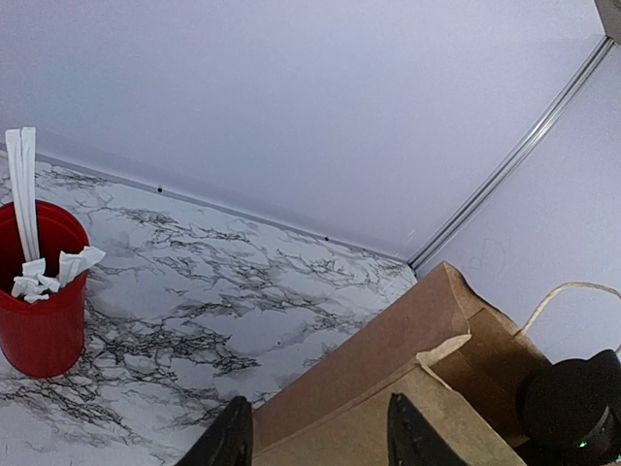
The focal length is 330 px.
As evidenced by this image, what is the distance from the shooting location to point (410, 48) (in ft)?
1.712

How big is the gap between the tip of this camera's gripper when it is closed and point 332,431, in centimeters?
7.9

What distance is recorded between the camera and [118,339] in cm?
33.1

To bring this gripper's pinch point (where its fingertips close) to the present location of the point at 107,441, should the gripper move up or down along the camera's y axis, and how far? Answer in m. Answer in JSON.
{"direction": "down", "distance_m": 0.151}

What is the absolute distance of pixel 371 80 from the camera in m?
0.555

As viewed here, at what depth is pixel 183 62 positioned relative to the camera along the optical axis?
44.2 centimetres

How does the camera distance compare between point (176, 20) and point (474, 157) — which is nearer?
point (176, 20)

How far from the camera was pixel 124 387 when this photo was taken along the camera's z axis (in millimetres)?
295

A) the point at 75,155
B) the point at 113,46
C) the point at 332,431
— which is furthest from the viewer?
the point at 75,155

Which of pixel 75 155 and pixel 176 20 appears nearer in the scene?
pixel 176 20

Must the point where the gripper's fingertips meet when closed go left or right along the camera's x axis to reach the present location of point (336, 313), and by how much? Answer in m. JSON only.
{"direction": "right", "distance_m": 0.036}

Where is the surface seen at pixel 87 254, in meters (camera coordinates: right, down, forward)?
(-0.138, 0.009, 0.164)

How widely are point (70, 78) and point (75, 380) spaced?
45.2 cm

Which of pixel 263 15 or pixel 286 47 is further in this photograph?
pixel 286 47

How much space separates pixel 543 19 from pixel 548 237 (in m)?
0.529

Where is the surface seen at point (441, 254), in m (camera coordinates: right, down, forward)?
(0.382, 0.048, 0.949)

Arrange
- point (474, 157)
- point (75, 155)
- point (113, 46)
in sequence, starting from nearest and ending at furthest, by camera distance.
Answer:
point (113, 46) → point (75, 155) → point (474, 157)

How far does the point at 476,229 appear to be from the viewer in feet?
2.850

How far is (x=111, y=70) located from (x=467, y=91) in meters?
0.694

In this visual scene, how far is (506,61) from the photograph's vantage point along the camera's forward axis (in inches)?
22.70

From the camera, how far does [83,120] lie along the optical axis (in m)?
0.442

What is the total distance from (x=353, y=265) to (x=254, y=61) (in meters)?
0.494

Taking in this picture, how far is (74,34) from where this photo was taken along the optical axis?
0.340m

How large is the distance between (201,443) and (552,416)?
0.625ft

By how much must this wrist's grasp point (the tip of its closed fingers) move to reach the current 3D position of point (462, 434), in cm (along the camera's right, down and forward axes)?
(6.2, 3.2, 2.3)

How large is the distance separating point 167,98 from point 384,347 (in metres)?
0.508

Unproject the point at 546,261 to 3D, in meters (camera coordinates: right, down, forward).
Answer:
(0.573, 0.056, 0.677)
